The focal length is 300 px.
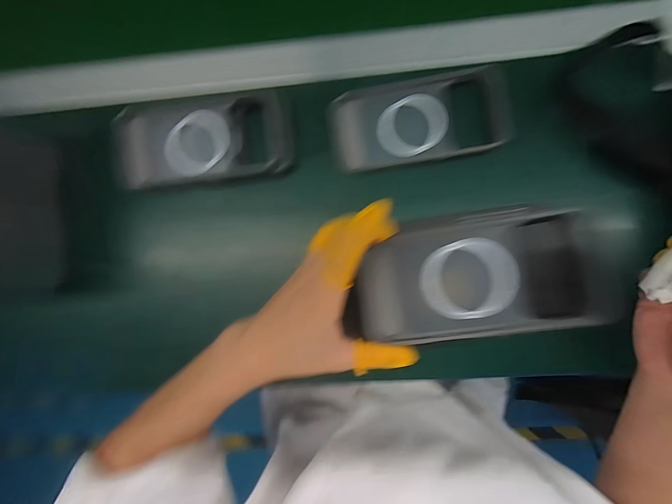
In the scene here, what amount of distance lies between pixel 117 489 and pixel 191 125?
286 millimetres

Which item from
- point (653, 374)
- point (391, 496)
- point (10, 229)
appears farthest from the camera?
point (10, 229)

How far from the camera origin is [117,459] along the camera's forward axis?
0.697 ft

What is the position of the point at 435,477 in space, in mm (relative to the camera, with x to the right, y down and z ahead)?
(68, 153, 202)

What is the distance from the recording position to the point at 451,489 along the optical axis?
194 mm

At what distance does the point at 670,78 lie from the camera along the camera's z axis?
0.891ft

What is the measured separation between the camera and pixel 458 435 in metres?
0.236

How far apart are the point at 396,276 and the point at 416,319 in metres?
0.034

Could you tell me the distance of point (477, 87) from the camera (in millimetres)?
273

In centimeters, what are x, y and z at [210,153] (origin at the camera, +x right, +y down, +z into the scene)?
(-12.0, -9.4, 28.4)

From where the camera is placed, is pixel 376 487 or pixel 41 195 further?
pixel 41 195

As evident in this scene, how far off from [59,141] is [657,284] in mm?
534

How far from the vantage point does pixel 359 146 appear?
29.0 centimetres

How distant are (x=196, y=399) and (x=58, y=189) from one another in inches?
10.34

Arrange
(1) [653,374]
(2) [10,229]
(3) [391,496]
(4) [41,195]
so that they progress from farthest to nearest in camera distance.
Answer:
(4) [41,195] → (2) [10,229] → (1) [653,374] → (3) [391,496]

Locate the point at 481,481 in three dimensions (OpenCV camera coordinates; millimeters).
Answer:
(98, 154, 200)

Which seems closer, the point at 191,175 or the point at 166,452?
the point at 166,452

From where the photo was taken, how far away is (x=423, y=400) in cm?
27.8

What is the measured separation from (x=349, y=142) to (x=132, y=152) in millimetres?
206

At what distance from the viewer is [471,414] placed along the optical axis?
0.268 meters

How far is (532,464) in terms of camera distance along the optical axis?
0.217m

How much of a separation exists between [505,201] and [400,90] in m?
0.165
